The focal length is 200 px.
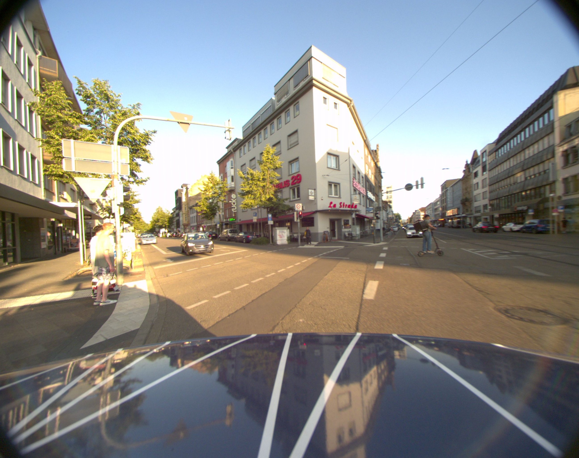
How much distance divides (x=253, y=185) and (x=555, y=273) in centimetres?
1887

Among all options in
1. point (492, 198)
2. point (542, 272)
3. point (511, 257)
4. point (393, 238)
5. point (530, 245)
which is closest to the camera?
point (542, 272)

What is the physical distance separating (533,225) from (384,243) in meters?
21.1

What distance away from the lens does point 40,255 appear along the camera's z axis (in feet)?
44.7

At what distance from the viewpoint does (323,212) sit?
68.8 feet

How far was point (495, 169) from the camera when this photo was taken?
44.5 m

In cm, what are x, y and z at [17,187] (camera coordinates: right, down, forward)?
(-1502, -241, 1118)

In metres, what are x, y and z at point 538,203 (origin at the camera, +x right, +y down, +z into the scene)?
(34.18, -3.80, 28.00)

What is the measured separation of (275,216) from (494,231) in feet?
102

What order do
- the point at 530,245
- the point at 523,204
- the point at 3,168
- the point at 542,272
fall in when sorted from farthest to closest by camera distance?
the point at 523,204 → the point at 530,245 → the point at 3,168 → the point at 542,272

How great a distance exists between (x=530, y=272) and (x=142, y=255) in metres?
20.7

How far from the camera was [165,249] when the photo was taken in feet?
64.6

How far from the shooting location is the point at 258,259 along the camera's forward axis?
431 inches

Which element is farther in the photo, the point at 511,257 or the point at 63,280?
the point at 511,257

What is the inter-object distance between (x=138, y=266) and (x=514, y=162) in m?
56.9

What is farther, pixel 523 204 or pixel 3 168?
pixel 523 204

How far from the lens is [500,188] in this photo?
42548 millimetres

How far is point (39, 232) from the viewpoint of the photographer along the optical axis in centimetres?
1353

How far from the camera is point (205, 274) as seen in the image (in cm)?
797

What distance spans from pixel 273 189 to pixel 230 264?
46.1 feet

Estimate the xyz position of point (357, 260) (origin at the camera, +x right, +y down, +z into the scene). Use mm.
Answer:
(2975, 1294, 9119)

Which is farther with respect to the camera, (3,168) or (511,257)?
(3,168)

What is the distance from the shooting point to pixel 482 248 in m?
11.8
